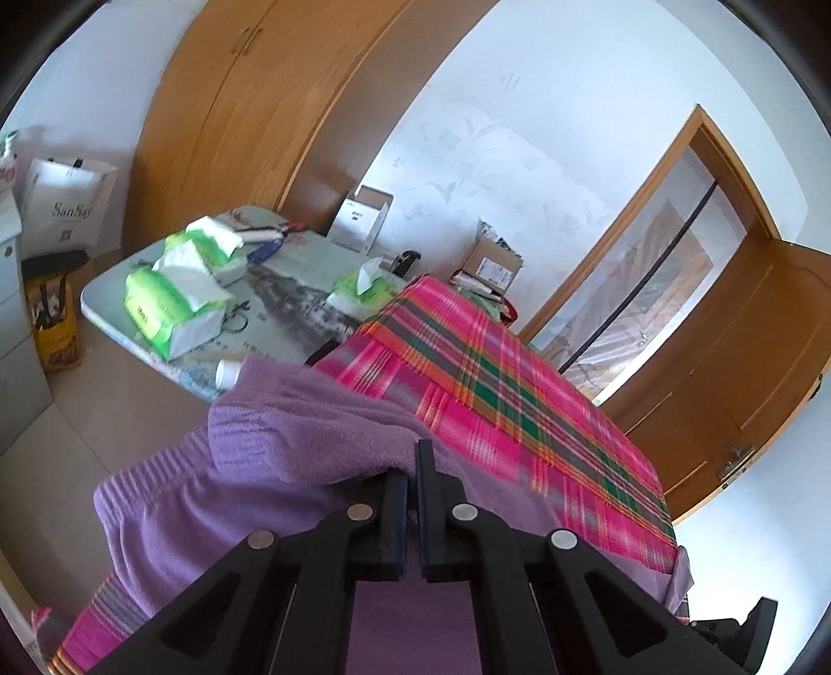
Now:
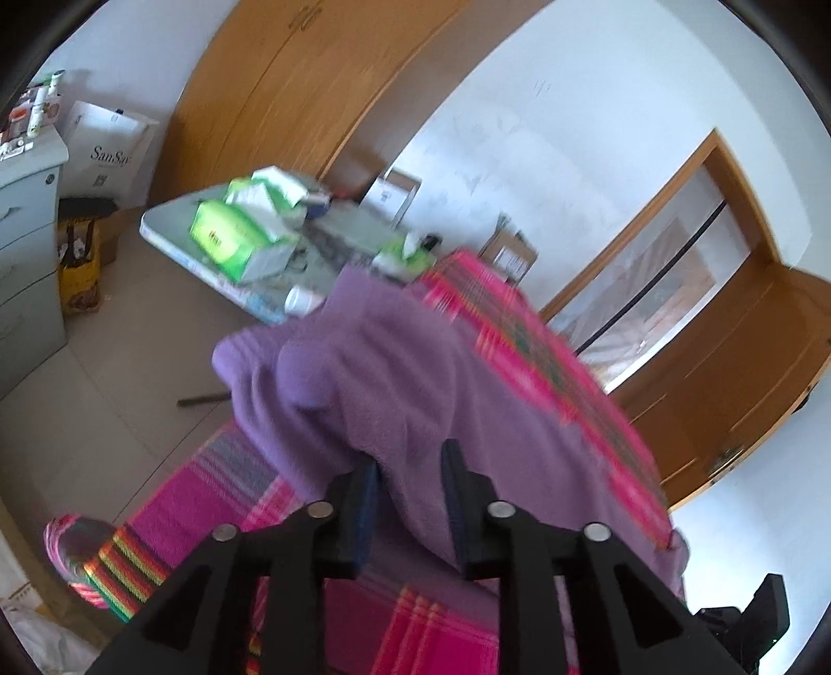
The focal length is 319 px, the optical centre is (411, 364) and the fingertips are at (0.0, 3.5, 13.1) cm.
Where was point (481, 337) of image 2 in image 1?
[424, 403]
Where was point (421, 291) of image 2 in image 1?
[344, 360]
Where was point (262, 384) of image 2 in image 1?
[127, 539]
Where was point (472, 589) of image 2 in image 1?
out of view
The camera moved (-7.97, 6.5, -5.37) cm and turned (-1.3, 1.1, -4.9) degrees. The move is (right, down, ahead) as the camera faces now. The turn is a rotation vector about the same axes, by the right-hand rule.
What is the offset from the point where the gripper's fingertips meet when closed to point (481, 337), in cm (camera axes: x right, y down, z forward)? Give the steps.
In image 1: (424, 403)
Lens distortion: small
Corrected for the turn = (424, 403) rotated by (1.3, -1.1, 4.9) degrees = (415, 396)
Shift in x = 415 - 481 = -66 px
Pixels from centre = 415 - 411 = 4 px
Depth = (focal length × move right - pixels from centre × move ahead) / shift = (319 × (-7.97) - 4 × (-5.37)) / (-66) = (-2542.43 - (-21.48)) / (-66) = -2520.95 / (-66) = 38.2 cm
Right of the camera = (x - centre x) × depth / focal length = (481 - 411) × 38.2 / 319 = 8.4 cm
Down from the camera = (y - centre y) × depth / focal length = (337 - 364) × 38.2 / 319 = -3.2 cm
Offset = (right, down, depth) - fingertips = (8.4, -3.2, 38.2) - (0.0, 3.5, 13.1) = (8.4, -6.7, 25.1) cm
Would the fingertips close on that exact spot? no
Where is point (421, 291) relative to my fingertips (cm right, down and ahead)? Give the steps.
In image 1: (344, 360)
Lens distortion: small
Corrected for the turn = (344, 360) rotated by (1.3, -1.1, 4.9) degrees = (338, 347)
Shift in x = 338 - 421 = -83 px
Pixels from centre = 338 - 411 = -73 px
Depth = (focal length × move right - pixels from centre × move ahead) / shift = (319 × (-7.97) - (-73) × (-5.37)) / (-83) = (-2542.43 - 392.01) / (-83) = -2934.44 / (-83) = 35.4 cm
Right of the camera = (x - centre x) × depth / focal length = (421 - 411) × 35.4 / 319 = 1.1 cm
Down from the camera = (y - centre y) × depth / focal length = (291 - 364) × 35.4 / 319 = -8.1 cm
Offset = (right, down, depth) - fingertips = (1.1, -8.1, 35.4) - (0.0, 3.5, 13.1) = (1.1, -11.6, 22.3) cm
Would the fingertips close on that exact spot? no
